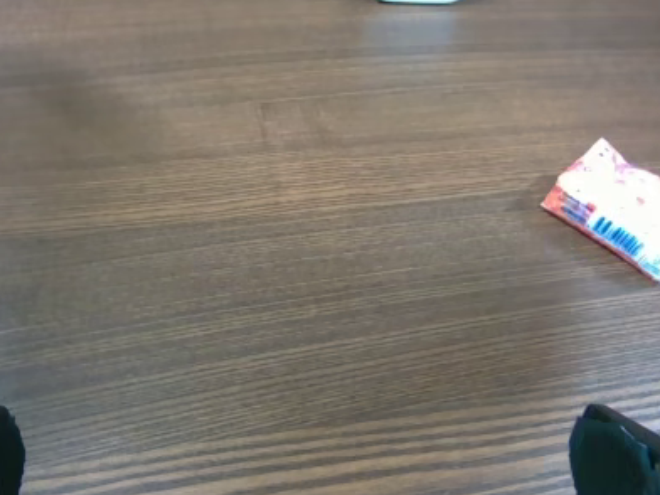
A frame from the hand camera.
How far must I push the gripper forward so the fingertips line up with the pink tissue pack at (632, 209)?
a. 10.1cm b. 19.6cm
b.
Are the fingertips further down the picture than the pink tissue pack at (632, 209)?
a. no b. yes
b.
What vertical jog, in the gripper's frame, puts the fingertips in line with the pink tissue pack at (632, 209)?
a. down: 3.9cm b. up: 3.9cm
a.
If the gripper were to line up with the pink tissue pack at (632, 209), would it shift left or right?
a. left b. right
b.
